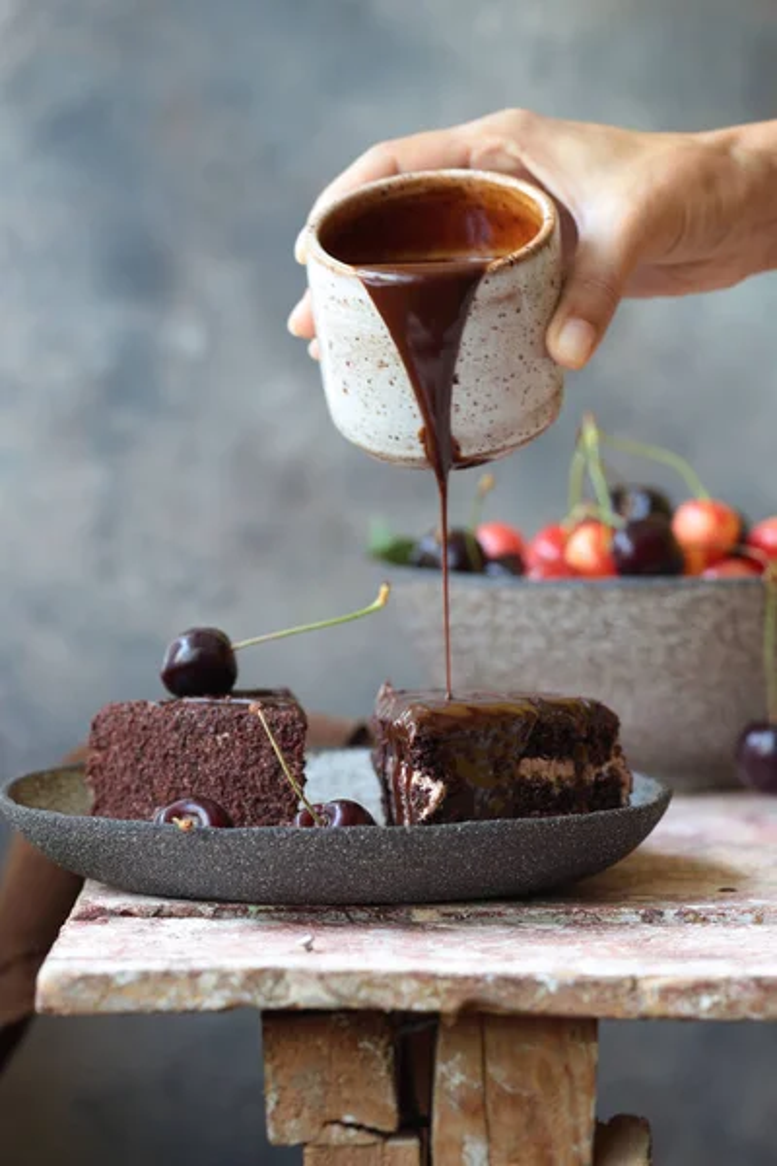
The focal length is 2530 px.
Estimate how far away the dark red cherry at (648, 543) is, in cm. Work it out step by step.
Endpoints: (612, 550), (680, 550)
Real span ≈ 2.7 cm
Span in the image = 680 - 612 = 68 px
Depth = focal length × real span / span in the image = 2530 × 2.7 / 68 = 100.5 cm
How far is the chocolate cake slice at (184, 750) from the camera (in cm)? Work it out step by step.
Endpoints: (86, 759), (305, 759)
Real span ≈ 7.1 cm
Span in the image = 305 - 86 = 219 px
Depth = focal length × real span / span in the image = 2530 × 7.1 / 219 = 82.0 cm
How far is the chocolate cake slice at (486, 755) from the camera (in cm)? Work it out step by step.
Endpoints: (372, 758), (626, 758)
Real span ≈ 7.9 cm
Span in the image = 626 - 372 = 254 px
Depth = focal length × real span / span in the image = 2530 × 7.9 / 254 = 78.7 cm
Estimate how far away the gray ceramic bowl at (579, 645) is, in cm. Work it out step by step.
Endpoints: (396, 617), (764, 626)
Real span ≈ 14.8 cm
Span in the image = √((764 - 396)² + (626 - 617)²) = 368 px
Depth = focal length × real span / span in the image = 2530 × 14.8 / 368 = 101.8 cm
